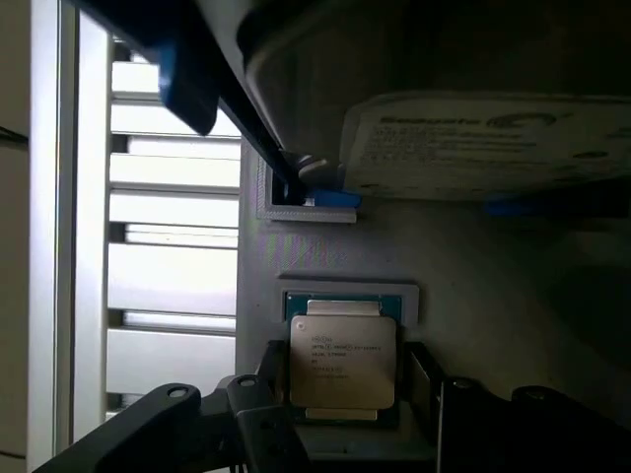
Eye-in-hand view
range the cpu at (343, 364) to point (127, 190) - 4.7 inches
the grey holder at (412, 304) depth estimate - 5.9 inches
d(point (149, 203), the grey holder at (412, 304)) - 4.7 inches
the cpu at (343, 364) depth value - 5.6 inches
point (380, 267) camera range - 6.4 inches
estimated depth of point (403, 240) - 6.3 inches
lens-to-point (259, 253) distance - 6.4 inches
